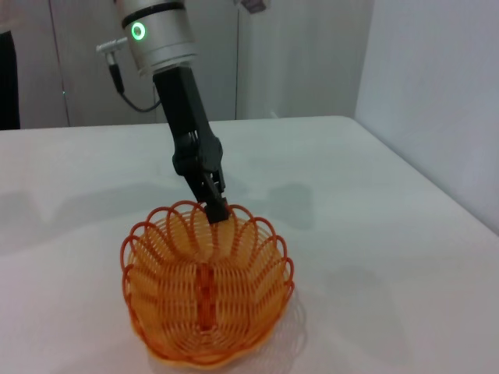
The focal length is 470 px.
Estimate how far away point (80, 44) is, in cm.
190.2
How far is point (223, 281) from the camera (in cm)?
42.4
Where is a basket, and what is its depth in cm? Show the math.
Location: (208, 287)
Edges: (122, 284), (293, 284)
Size in the image = 293 - 122 = 171 px
True size ≈ 15.1 cm
Distance from the camera = focal length * true size / size in the image = 470 * 15.1 / 171 = 41.5 cm
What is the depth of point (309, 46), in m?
1.550
